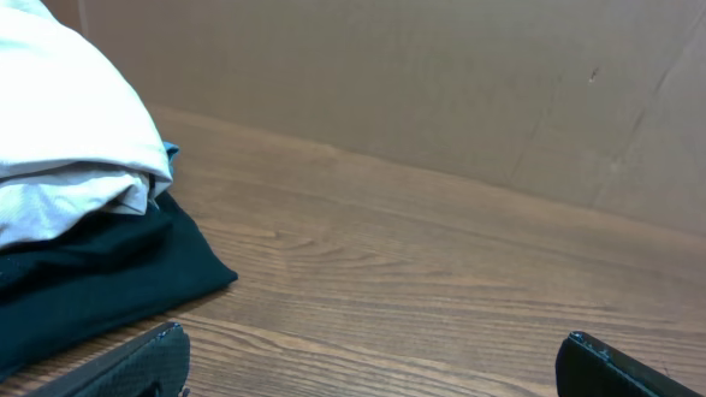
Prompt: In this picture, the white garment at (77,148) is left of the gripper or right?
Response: left

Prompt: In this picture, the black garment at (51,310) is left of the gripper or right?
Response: left

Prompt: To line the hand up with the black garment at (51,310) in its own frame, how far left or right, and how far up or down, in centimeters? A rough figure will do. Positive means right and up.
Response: -19, -8

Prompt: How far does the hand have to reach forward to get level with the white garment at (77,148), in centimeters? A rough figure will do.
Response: 15

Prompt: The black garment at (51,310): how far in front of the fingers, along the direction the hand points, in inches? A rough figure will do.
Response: 4

